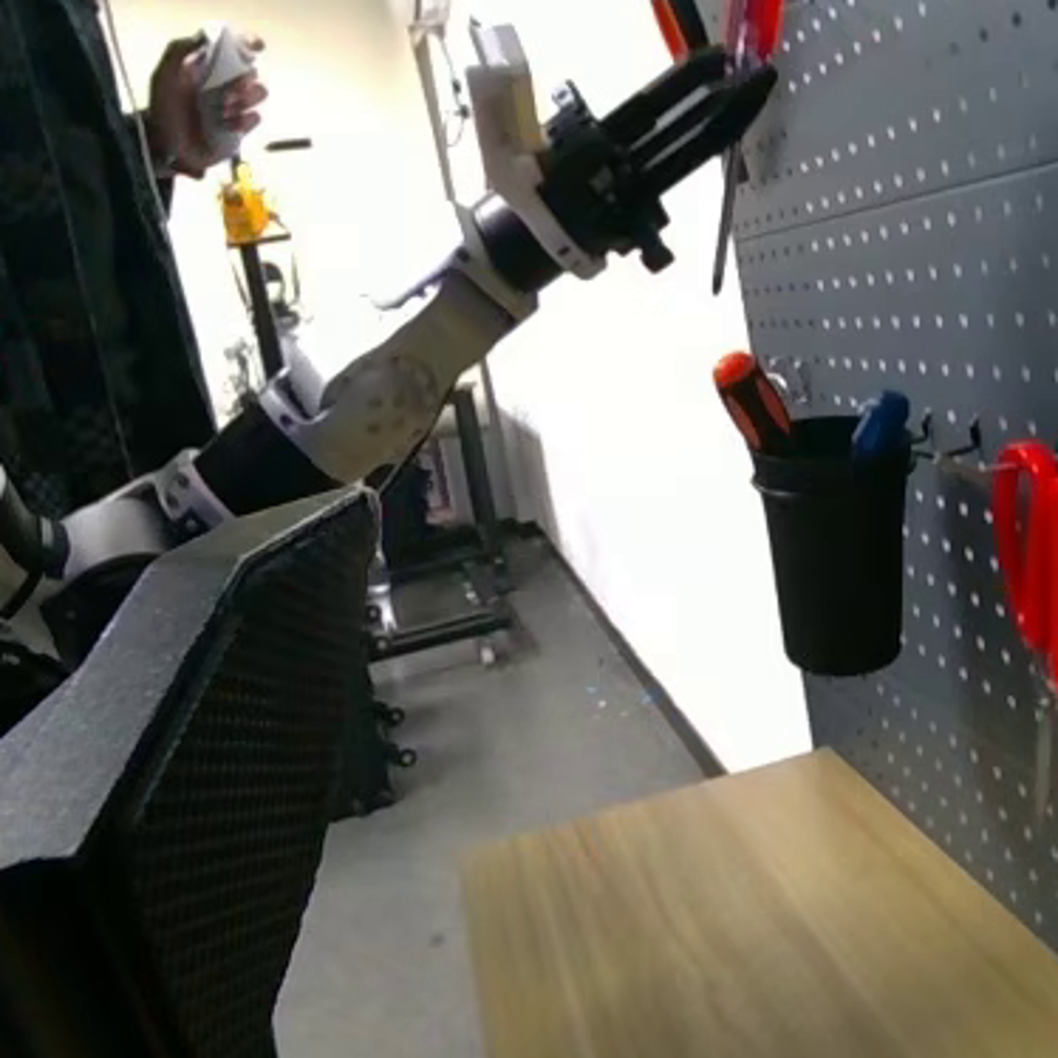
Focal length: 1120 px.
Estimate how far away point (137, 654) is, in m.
0.070
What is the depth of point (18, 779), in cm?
6.1
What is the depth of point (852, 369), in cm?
64.7
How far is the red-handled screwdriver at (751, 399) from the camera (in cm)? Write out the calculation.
Real size ≈ 5.2 cm
Edges: (727, 356), (783, 455)
Size in pixels = √((783 - 727)² + (455 - 356)²) = 114 px
Depth = focal length × real size / size in pixels = 1120 × 5.2 / 114 = 51.1 cm
